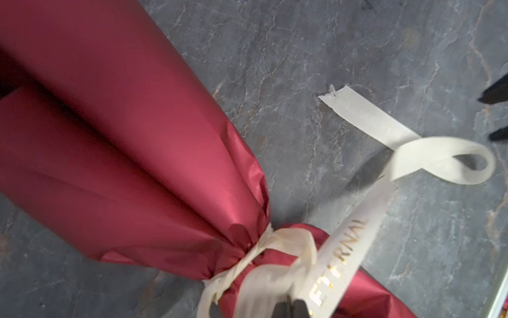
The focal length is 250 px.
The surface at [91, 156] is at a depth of 13 cm.
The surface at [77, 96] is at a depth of 13 cm.
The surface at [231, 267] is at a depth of 15 cm.
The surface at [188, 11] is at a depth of 23 cm.
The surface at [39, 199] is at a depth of 13 cm.
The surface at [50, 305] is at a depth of 18 cm.
